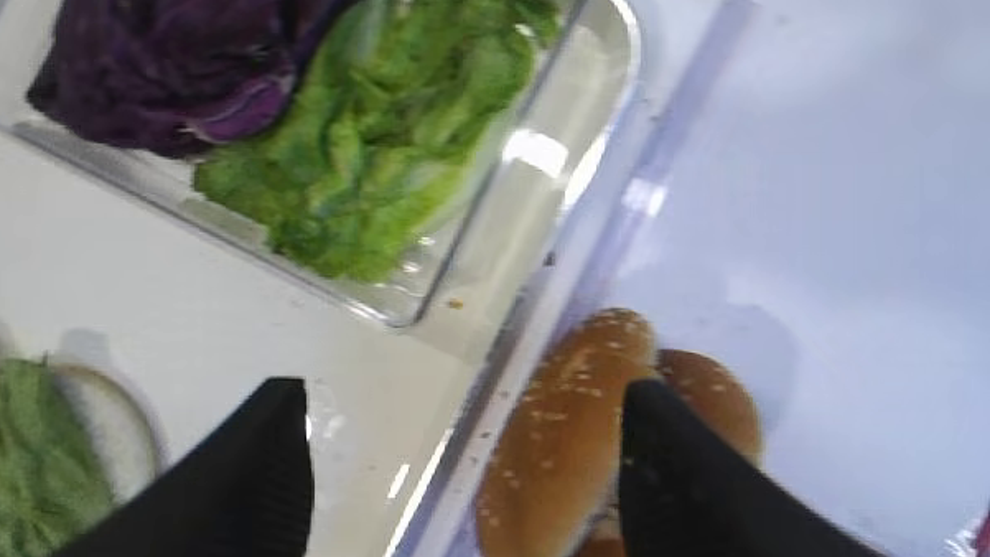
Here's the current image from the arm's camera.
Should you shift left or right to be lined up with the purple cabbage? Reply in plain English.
It's left for the purple cabbage.

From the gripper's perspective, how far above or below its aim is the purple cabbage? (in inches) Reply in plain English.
Just 1.6 inches up.

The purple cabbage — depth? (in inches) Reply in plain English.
11.1 inches or so.

